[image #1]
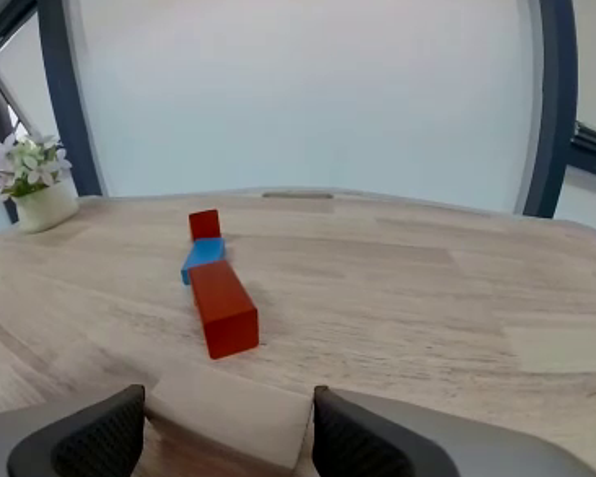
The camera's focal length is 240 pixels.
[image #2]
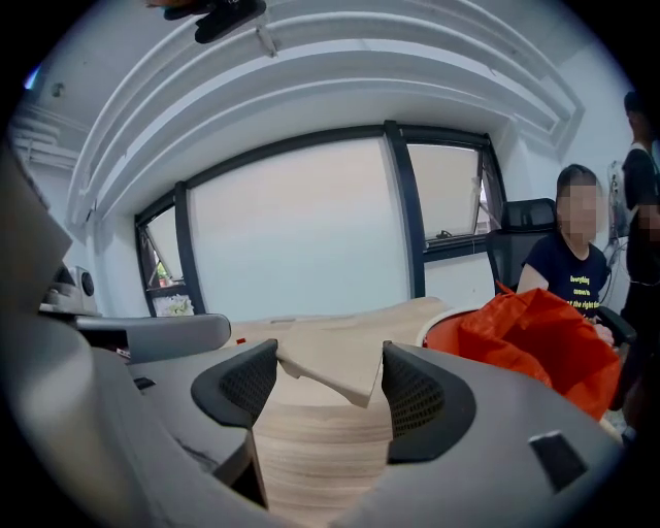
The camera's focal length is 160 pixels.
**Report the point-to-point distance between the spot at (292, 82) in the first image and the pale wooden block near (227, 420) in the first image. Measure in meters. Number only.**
0.78

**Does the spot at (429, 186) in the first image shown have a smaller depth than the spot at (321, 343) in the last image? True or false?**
false

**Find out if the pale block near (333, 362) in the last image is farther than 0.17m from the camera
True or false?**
false

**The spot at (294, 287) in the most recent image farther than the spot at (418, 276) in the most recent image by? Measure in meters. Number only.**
0.15

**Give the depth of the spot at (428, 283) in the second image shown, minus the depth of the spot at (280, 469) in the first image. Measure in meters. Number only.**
0.83

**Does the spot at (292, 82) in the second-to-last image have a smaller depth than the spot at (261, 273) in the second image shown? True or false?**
true

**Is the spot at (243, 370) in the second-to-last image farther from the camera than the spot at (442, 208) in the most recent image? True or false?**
false

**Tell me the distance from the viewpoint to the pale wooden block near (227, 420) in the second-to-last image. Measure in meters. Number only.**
0.08

